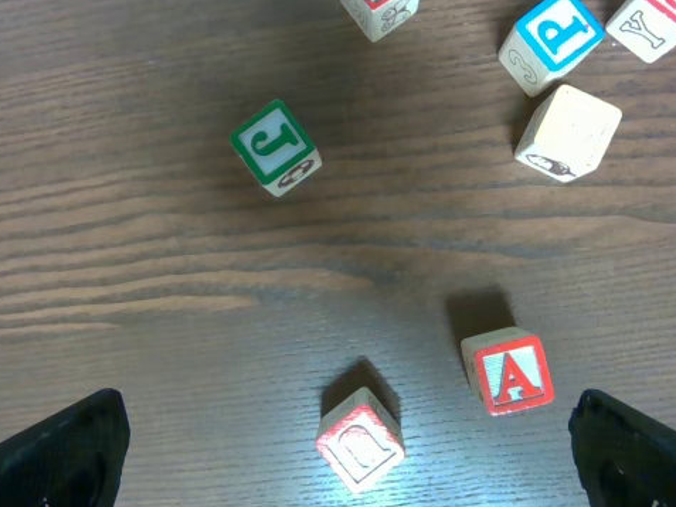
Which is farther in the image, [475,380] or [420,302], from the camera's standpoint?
[420,302]

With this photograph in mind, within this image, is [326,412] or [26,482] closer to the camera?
[26,482]

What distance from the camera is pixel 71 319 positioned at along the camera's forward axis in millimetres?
241

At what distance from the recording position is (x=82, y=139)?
0.244 meters

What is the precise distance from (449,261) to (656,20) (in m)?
0.142

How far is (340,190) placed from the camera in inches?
9.24

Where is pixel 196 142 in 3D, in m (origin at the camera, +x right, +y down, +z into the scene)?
(-0.074, -0.058, 0.240)

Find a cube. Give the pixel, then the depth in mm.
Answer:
(509, 374), 197 mm

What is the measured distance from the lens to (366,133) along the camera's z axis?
23.5 centimetres

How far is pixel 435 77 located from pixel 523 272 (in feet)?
0.356

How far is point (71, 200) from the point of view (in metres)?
0.244

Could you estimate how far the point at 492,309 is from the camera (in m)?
0.228

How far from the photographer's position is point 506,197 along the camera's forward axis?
229mm

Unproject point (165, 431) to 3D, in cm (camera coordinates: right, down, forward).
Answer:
(-8.9, 9.1, 23.6)

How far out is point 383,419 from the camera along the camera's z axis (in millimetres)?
204

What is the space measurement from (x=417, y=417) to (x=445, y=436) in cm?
1.7

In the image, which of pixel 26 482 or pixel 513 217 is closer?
pixel 26 482

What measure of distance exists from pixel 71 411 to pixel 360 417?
0.453 ft
